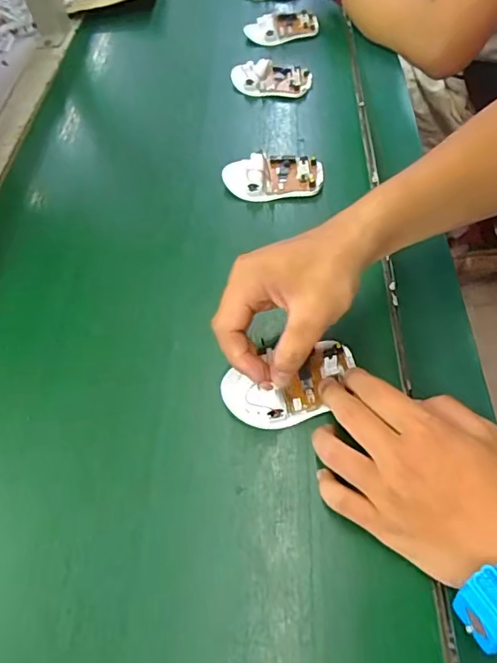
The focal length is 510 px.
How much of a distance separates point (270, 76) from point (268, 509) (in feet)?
1.59

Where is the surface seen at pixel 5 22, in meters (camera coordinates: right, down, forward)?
(-0.379, -0.482, 0.745)

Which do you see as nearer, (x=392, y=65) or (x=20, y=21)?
(x=392, y=65)

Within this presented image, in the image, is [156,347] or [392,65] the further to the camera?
[392,65]

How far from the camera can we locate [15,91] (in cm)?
64.5

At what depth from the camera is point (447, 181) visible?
342mm

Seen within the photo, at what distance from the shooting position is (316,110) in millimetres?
567

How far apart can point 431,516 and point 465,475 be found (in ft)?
0.09

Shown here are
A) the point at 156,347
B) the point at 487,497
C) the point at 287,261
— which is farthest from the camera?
the point at 156,347

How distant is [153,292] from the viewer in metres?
0.50

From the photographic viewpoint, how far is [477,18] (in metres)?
0.52

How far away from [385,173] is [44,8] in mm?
569

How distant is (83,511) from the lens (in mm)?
365

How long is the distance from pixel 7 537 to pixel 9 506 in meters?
0.02

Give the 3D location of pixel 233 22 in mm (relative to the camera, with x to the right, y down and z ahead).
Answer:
(-23, -463, 715)

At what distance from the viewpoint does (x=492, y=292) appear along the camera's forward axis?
1.31 metres

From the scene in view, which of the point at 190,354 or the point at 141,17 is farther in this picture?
the point at 141,17

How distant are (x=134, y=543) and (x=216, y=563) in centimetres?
5.5

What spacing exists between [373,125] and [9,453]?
1.552 feet

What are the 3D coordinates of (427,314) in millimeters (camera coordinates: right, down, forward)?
(140, -15, 405)

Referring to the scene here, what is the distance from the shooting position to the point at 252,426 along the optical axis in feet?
1.23

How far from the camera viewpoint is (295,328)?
32.2cm

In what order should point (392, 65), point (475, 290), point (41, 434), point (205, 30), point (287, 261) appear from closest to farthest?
point (287, 261), point (41, 434), point (392, 65), point (205, 30), point (475, 290)
